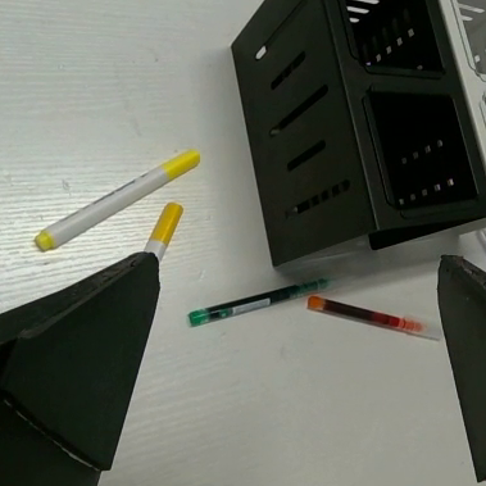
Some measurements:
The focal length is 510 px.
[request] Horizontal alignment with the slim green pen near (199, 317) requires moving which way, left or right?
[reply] left
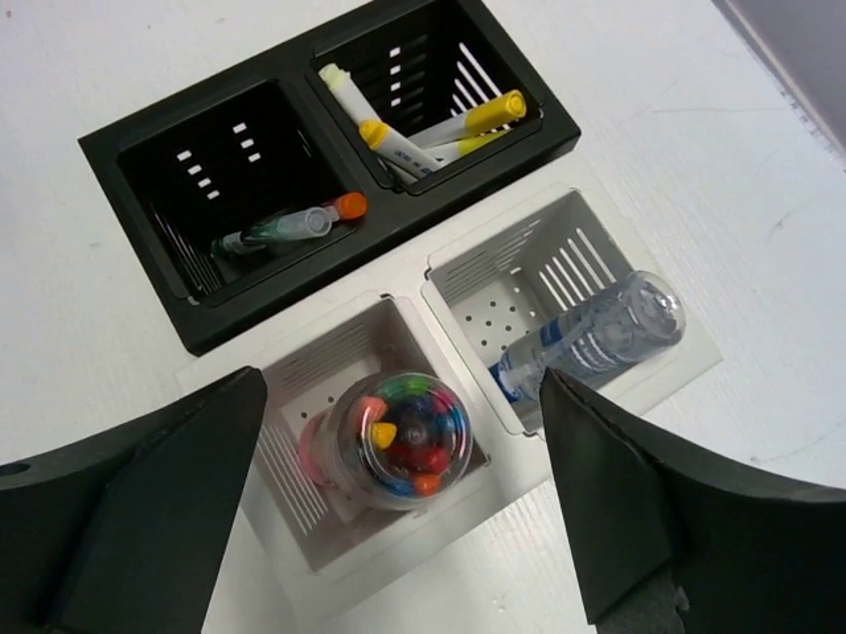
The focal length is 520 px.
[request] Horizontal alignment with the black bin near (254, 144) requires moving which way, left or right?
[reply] left
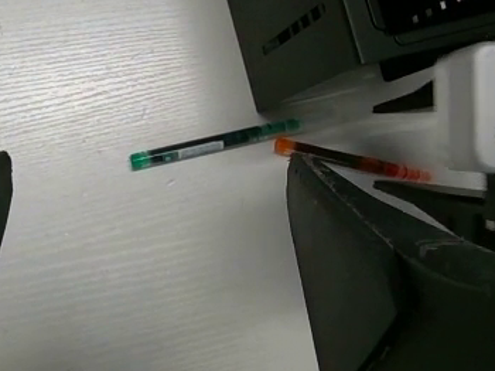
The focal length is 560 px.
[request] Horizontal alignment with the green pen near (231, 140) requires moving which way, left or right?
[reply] right
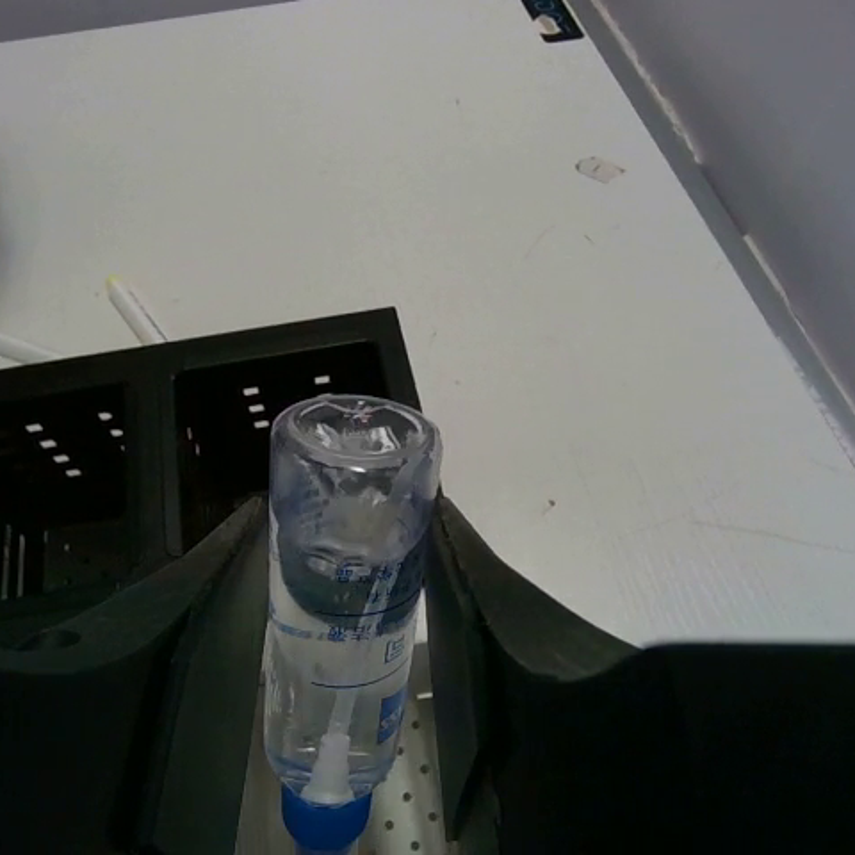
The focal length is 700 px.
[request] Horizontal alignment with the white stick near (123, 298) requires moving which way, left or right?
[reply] left
